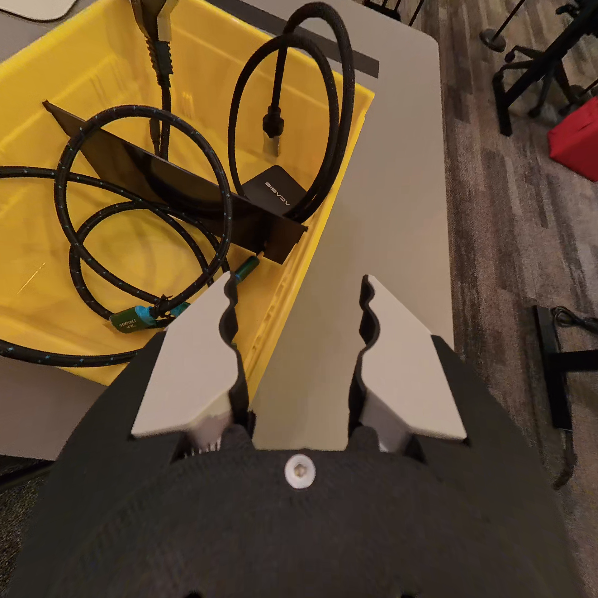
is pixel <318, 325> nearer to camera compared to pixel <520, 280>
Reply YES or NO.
YES
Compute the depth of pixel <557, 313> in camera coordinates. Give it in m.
1.284 m
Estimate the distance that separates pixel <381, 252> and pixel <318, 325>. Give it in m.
0.123 m
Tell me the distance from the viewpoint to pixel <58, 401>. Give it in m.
0.186 m
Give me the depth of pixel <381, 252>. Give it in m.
0.299 m
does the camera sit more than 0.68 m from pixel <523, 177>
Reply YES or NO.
YES
